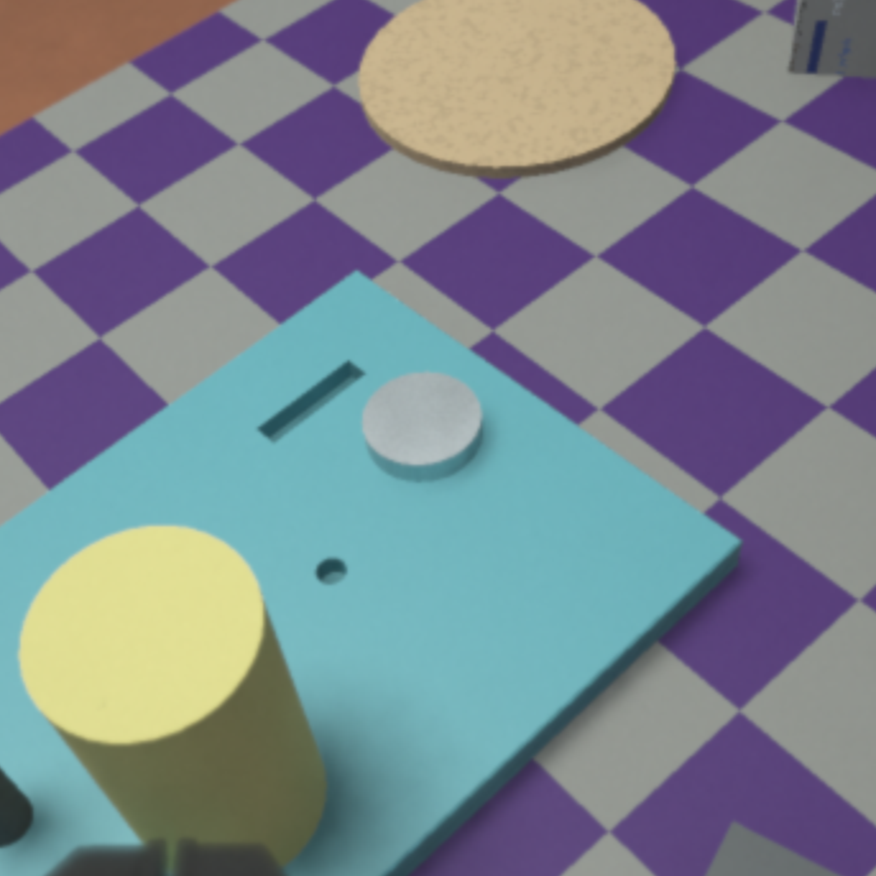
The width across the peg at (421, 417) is 0.026 m.
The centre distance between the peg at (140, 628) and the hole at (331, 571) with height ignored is 0.051 m.
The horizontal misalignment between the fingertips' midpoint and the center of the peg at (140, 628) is 0.072 m.
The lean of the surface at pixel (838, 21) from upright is 0 deg.
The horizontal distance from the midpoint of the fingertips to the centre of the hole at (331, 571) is 0.114 m.
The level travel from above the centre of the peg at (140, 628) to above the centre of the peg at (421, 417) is 0.090 m.
